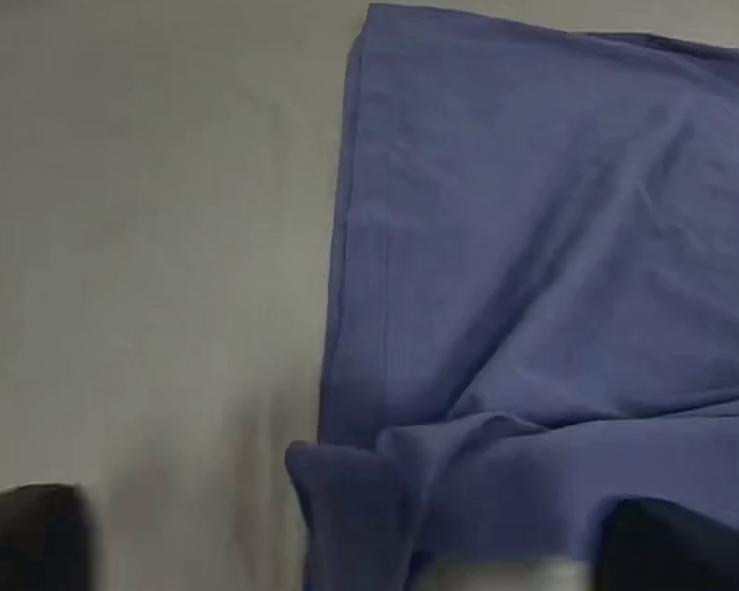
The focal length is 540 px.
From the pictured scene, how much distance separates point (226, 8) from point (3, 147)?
287 mm

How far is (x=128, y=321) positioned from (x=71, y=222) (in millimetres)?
90

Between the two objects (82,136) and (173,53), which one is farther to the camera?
(173,53)

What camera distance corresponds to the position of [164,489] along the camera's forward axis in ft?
0.633

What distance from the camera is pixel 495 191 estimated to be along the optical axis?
0.302 metres

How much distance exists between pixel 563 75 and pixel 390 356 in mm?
273

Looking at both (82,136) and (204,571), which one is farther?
(82,136)

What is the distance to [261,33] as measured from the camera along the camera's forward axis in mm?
449

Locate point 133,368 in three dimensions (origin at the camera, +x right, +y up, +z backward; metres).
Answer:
(-0.106, -0.034, -0.226)

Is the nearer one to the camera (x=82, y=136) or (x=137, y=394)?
(x=137, y=394)

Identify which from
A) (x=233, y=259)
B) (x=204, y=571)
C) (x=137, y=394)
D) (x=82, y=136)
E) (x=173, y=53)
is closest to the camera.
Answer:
(x=204, y=571)

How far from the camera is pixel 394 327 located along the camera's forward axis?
24.7cm

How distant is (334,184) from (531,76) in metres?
0.183

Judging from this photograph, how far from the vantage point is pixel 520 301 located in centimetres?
25.4

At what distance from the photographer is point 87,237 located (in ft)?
0.899

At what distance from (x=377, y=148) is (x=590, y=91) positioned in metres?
0.176

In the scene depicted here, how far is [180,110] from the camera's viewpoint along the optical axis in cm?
35.8

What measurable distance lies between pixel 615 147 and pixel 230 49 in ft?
1.066

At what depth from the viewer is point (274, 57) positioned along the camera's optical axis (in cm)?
41.3

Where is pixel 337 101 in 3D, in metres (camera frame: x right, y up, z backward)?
(-0.022, 0.140, -0.368)

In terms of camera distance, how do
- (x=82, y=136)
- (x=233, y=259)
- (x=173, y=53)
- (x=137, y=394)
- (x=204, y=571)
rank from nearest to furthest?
(x=204, y=571) → (x=137, y=394) → (x=233, y=259) → (x=82, y=136) → (x=173, y=53)

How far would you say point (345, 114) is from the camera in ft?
1.143

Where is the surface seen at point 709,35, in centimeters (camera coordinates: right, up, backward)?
(44.2, 32.5, -54.5)
